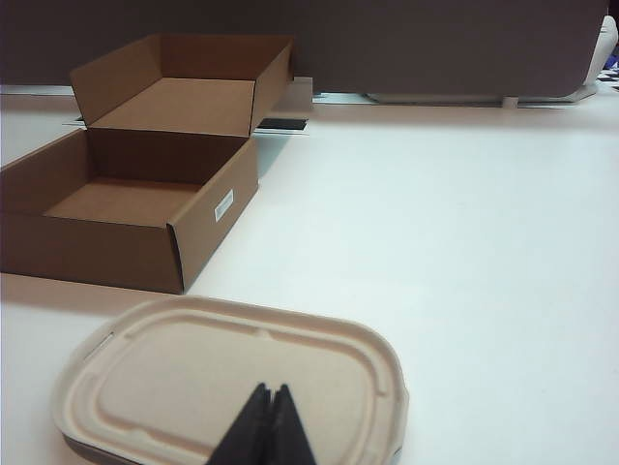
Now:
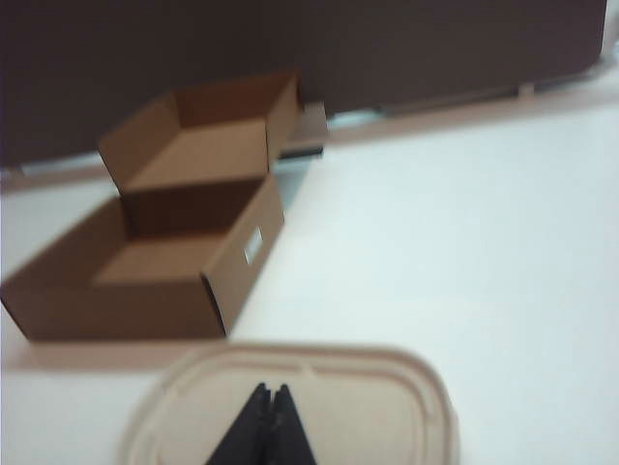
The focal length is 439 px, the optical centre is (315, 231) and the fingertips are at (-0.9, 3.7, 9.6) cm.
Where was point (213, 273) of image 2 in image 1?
[179, 227]
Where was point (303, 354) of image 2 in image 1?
[262, 318]
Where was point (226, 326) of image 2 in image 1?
[186, 281]
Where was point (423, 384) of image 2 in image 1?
[378, 361]
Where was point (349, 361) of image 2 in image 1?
[308, 331]
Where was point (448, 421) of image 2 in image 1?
[398, 398]
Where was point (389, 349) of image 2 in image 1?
[349, 325]
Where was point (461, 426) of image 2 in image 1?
[411, 403]
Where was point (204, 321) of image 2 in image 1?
[163, 272]
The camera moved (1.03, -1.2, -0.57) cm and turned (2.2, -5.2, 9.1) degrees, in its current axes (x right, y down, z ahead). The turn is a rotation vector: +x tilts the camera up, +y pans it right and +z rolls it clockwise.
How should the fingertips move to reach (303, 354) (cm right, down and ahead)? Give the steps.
In image 1: (262, 318)
Lens distortion: small
Without the rotation = (262, 318) rotated by (-2.2, 5.2, -9.1) degrees = (317, 339)
Shift in y = 339 − 354 = -15 px
Pixels from centre = 339 − 231 = 108 px
Depth = (focal length × move down − pixels from centre × move ahead) ÷ shift = (439 × (-1.2) − 108 × (-0.57)) ÷ (-15) = (-526.8 − (-61.56)) ÷ (-15) = -465.24 ÷ (-15) = 31.0 cm
Right of the camera = (x − centre x) × depth ÷ focal length = (303 − 315) × 31.0 ÷ 439 = -0.8 cm
Down from the camera = (y − centre y) × depth ÷ focal length = (354 − 231) × 31.0 ÷ 439 = 8.7 cm
Offset = (right, down, depth) − fingertips = (-0.8, 8.7, 31.0) − (-0.9, 3.7, 9.6) = (0.1, 5.0, 21.4) cm
Between the fingers? no
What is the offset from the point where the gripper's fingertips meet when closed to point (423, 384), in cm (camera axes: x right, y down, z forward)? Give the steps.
In image 1: (378, 361)
Lens distortion: small
Without the rotation = (378, 361) rotated by (-2.2, 5.2, -9.1) degrees = (442, 367)
Shift in x = 442 − 423 = 19 px
Pixels from centre = 442 − 315 = 127 px
Depth = (focal length × move right − pixels from centre × move ahead) ÷ shift = (439 × 1.03 − 127 × (-0.57)) ÷ 19 = (452.17 − (-72.39)) ÷ 19 = 524.56 ÷ 19 = 27.6 cm
Right of the camera = (x − centre x) × depth ÷ focal length = (423 − 315) × 27.6 ÷ 439 = 6.8 cm
Down from the camera = (y − centre y) × depth ÷ focal length = (384 − 231) × 27.6 ÷ 439 = 9.6 cm
Offset = (right, down, depth) − fingertips = (6.8, 9.6, 27.6) − (-0.9, 3.7, 9.6) = (7.7, 5.9, 18.0) cm
Between the fingers? no
